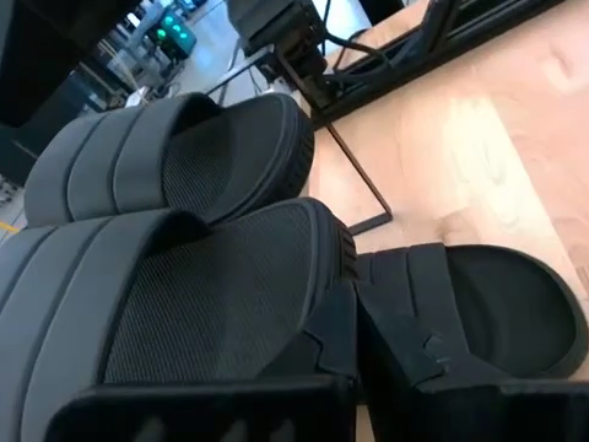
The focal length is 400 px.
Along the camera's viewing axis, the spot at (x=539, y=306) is 8.5 inches out.
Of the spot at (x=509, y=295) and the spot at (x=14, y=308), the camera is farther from the spot at (x=509, y=295).
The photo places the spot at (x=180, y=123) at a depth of 8.0 inches.
